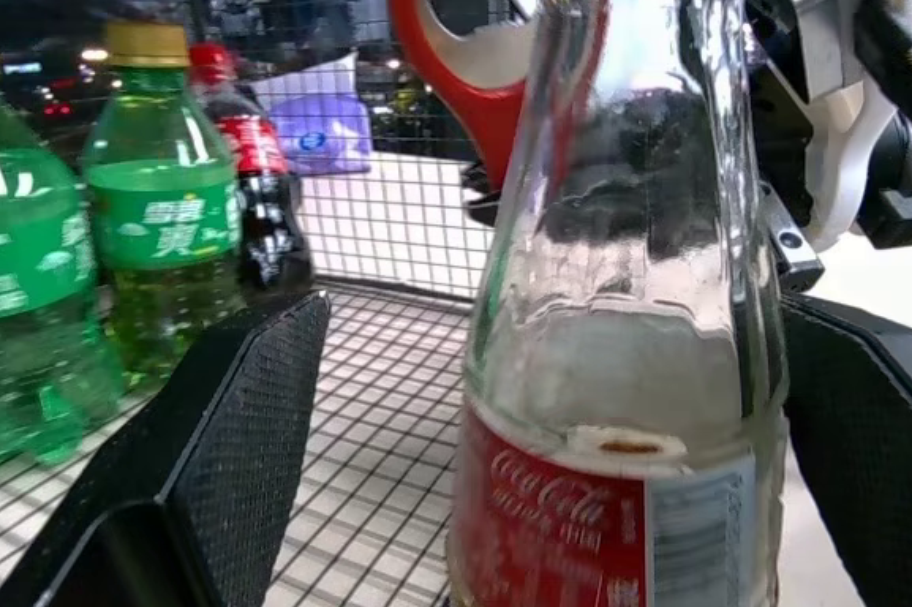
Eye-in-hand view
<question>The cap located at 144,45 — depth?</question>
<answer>248mm</answer>
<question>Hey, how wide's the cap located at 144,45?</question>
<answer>18mm</answer>
